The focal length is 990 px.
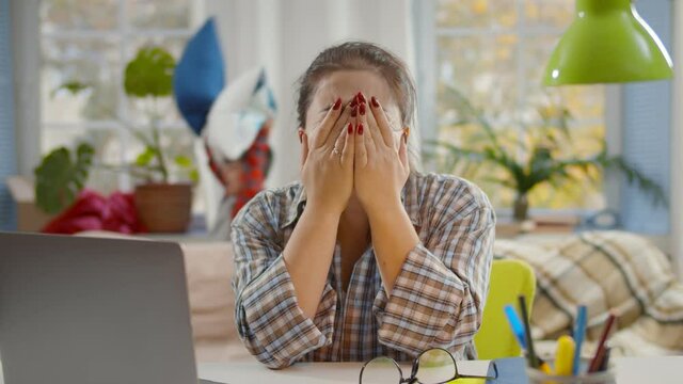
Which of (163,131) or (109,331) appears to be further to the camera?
(163,131)

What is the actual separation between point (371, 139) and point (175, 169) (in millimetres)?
2413

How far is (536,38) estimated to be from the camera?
375cm

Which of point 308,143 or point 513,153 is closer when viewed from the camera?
point 308,143

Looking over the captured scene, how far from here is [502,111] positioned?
3.79 m

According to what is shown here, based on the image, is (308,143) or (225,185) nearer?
(308,143)

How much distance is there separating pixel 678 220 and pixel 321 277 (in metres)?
2.17

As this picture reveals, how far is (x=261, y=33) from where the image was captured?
3.62 metres

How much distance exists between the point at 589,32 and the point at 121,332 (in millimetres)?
1061

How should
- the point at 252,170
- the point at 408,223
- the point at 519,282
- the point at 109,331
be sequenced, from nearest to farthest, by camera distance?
the point at 109,331
the point at 408,223
the point at 519,282
the point at 252,170

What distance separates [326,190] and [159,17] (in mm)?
2472

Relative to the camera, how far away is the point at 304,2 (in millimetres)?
3643

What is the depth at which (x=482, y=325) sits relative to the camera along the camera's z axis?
6.04ft

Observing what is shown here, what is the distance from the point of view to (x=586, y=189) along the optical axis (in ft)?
12.2

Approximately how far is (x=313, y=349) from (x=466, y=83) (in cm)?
251

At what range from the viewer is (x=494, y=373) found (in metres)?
1.32

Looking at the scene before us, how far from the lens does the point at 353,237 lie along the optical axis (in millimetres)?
1658

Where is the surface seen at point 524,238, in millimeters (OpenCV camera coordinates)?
(635, 161, 3438)

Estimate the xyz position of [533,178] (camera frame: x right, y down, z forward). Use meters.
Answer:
(0.68, -0.05, 3.54)

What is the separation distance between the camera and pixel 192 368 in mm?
1022

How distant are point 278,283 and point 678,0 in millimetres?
2297

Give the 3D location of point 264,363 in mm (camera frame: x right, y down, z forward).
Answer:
(-115, 254, 1471)

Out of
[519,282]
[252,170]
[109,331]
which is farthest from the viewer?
[252,170]
